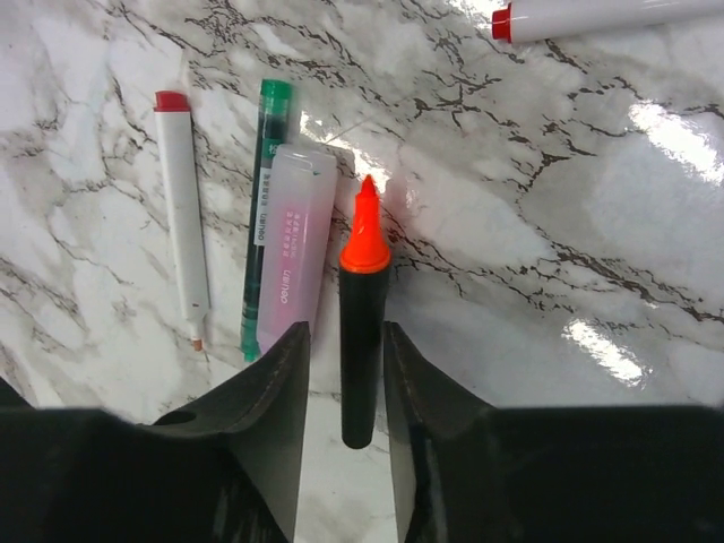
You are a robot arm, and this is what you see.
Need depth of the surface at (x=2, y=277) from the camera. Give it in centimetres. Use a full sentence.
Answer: In camera coordinates, the surface at (x=2, y=277) has a depth of 26.2 cm.
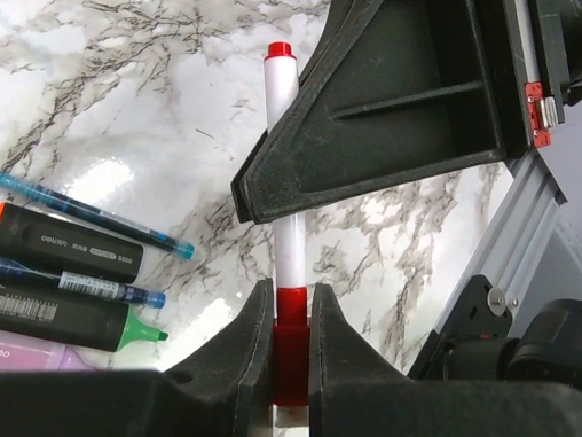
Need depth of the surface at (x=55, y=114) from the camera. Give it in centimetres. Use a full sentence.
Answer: In camera coordinates, the surface at (x=55, y=114) has a depth of 27.2 cm.
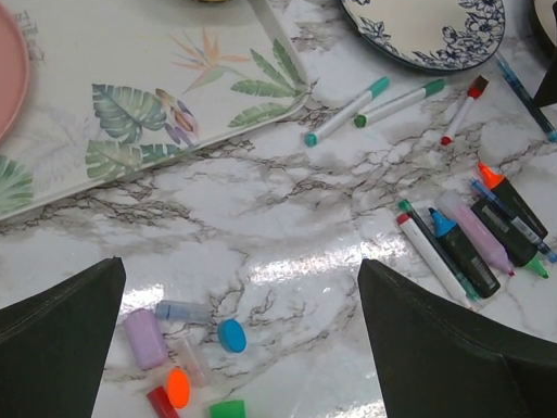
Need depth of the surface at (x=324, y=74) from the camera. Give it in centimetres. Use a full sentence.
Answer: In camera coordinates, the surface at (x=324, y=74) has a depth of 44.9 cm.
